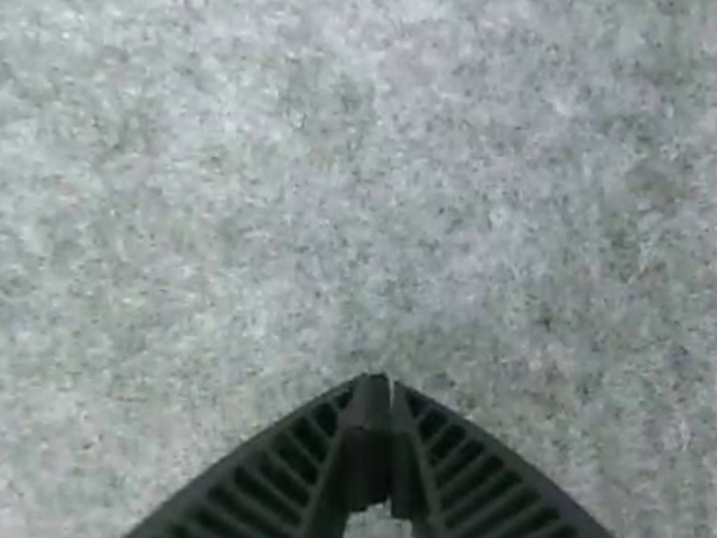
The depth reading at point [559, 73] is 14.6cm.
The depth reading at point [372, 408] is 12.1cm.
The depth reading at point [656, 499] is 13.5cm.
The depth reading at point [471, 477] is 10.5cm.
